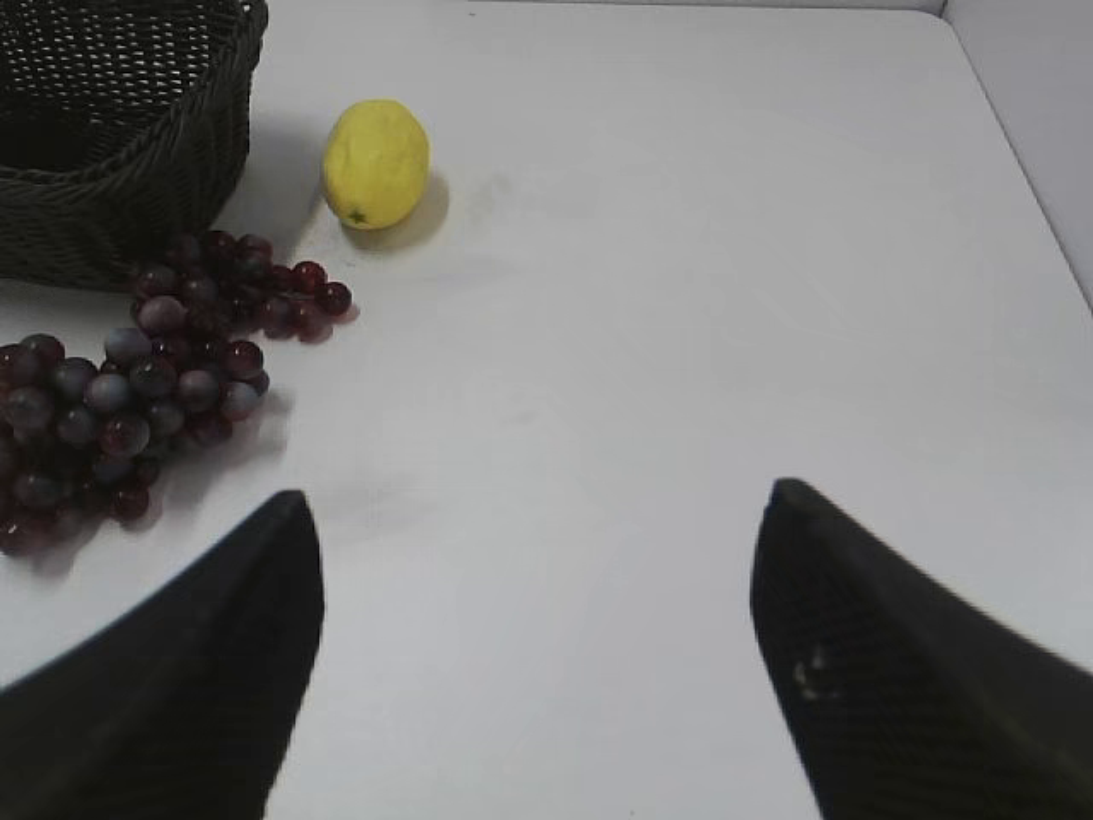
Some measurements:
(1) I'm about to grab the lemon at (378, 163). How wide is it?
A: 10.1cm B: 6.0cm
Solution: B
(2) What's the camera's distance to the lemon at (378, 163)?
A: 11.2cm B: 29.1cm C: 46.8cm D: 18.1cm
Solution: C
